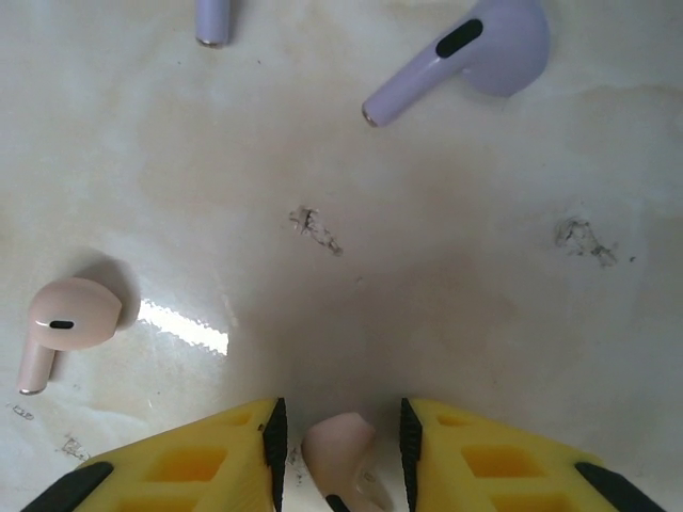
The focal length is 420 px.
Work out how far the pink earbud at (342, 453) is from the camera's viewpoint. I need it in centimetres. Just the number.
9.0
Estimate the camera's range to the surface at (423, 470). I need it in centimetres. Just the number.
7.5
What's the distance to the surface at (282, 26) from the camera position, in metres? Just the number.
0.079
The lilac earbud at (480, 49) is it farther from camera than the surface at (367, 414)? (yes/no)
No.
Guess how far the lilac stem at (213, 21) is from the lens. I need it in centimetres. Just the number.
7.5
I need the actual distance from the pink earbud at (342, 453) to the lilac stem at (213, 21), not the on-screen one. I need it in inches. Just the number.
3.5
